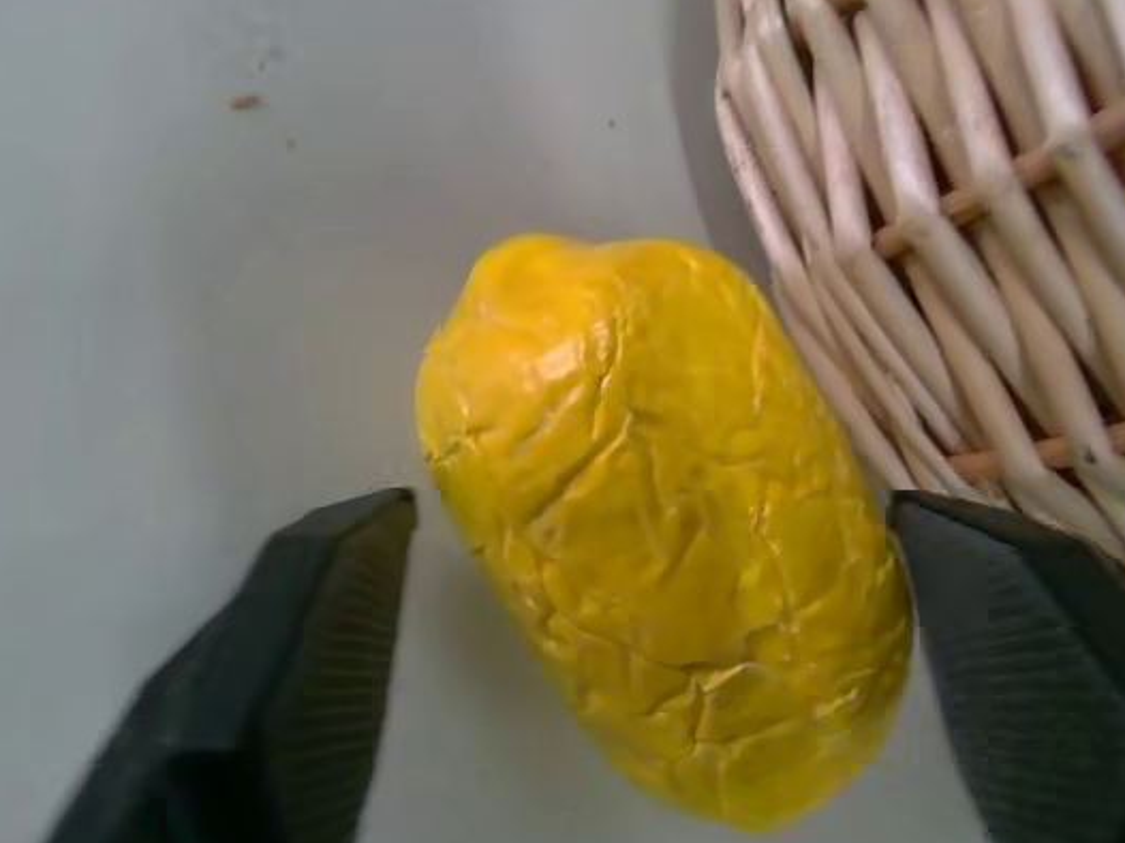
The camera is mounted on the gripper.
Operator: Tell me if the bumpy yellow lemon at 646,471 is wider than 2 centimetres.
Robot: yes
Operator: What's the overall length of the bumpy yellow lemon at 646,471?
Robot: around 7.1 centimetres
